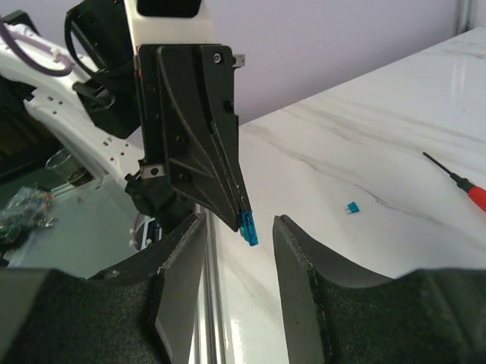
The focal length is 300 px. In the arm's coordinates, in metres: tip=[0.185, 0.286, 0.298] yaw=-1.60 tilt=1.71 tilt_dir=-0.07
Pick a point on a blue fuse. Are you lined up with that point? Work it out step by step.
Blue fuse: at (247, 229)
Where the gripper would land if lowered vertically: below the picture
Gap right in the picture: about 0.000 m
Gap up in the picture: about 0.012 m
Picture right, in the arm's axes = (cos(yaw), sin(yaw)) = (cos(-1.60), sin(-1.60)) = (-0.029, -1.000)
Picture up, in the arm's axes = (-sin(yaw), cos(yaw)) = (1.000, -0.029)
Move = gap right * picture right + gap up * picture up = 0.000 * (-0.029, -1.000) + 0.012 * (1.000, -0.029) = (0.012, 0.000) m
Target = tip + move = (0.185, 0.286) + (0.012, 0.000) = (0.197, 0.286) m
Distance to move = sqrt(0.012^2 + 0.000^2) = 0.012 m
Lined up (within 0.02 m)? 0.012 < 0.02, so yes
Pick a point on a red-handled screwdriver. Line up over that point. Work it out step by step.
Red-handled screwdriver: at (474, 195)
Where the gripper would land if lowered vertically: below the picture
Gap right in the picture: about 0.244 m
Gap up in the picture: about 0.188 m
Picture right, in the arm's axes = (cos(yaw), sin(yaw)) = (cos(-1.60), sin(-1.60)) = (-0.029, -1.000)
Picture up, in the arm's axes = (-sin(yaw), cos(yaw)) = (1.000, -0.029)
Move = gap right * picture right + gap up * picture up = 0.244 * (-0.029, -1.000) + 0.188 * (1.000, -0.029) = (0.181, -0.249) m
Target = tip + move = (0.185, 0.286) + (0.181, -0.249) = (0.366, 0.037) m
Distance to move = sqrt(0.181^2 + (-0.249)^2) = 0.308 m
Lined up before moving (within 0.02 m)? 0.308 >= 0.02, so no
